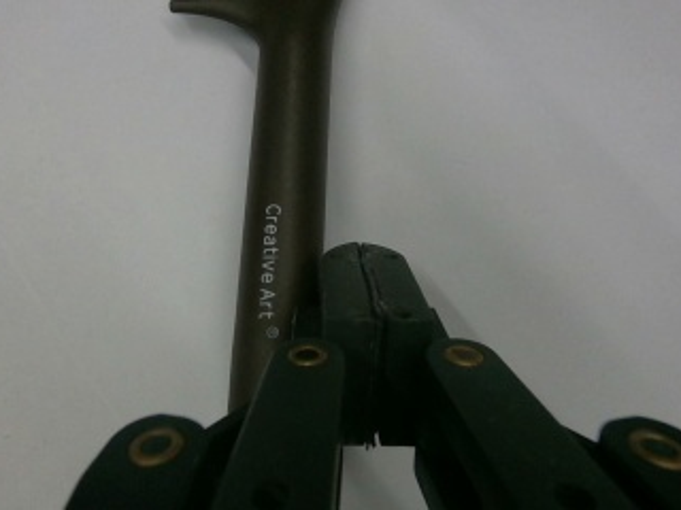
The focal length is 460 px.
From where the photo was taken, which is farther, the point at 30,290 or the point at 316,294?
the point at 30,290

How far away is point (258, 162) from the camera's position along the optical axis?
0.094 metres

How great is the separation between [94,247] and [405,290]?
8.3 cm

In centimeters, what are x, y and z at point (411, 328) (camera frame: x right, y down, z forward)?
(1.1, 1.1, 7.0)

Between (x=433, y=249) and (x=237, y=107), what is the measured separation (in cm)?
6.5

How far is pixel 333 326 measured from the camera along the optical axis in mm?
70

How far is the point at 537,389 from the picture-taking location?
112 millimetres

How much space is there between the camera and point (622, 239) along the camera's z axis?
121 mm

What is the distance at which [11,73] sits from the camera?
124 mm

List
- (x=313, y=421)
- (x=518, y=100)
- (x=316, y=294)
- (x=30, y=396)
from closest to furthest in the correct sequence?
1. (x=313, y=421)
2. (x=316, y=294)
3. (x=30, y=396)
4. (x=518, y=100)

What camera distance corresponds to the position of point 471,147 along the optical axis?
12.5 cm

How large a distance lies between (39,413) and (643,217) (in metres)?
0.158

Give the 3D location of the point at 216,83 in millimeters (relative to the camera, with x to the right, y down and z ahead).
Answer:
(-35, -47, 126)

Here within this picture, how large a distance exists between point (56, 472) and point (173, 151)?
0.272 feet

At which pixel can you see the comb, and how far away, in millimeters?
(281,213), 88 millimeters

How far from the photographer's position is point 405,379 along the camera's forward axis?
0.235 ft

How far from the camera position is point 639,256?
120mm

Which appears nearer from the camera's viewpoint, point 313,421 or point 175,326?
point 313,421
